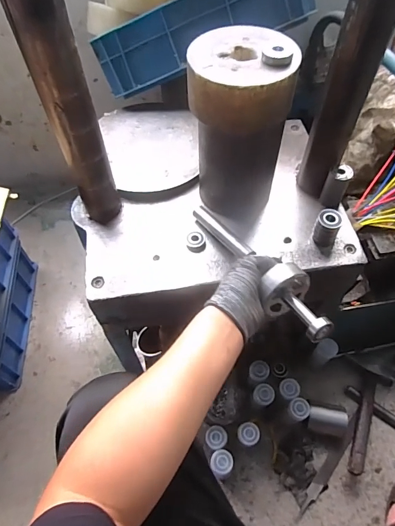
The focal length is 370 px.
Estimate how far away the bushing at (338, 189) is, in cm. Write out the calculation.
Edge pixels: (346, 164), (324, 208)
True size ≈ 8.5 cm
Apparent size = √((346 − 324)² + (208 − 164)²) = 49 px
Depth = focal length × true size / apparent size = 370 × 8.5 / 49 = 64.2 cm
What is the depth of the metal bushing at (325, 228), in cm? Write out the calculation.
Edge pixels: (333, 209), (320, 247)
True size ≈ 6.6 cm
Apparent size = √((333 − 320)² + (247 − 209)²) = 40 px
Depth = focal length × true size / apparent size = 370 × 6.6 / 40 = 61.0 cm
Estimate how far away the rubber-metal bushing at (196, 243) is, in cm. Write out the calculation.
Edge pixels: (198, 230), (198, 252)
True size ≈ 3.7 cm
Apparent size = 252 − 230 = 22 px
Depth = focal length × true size / apparent size = 370 × 3.7 / 22 = 62.2 cm
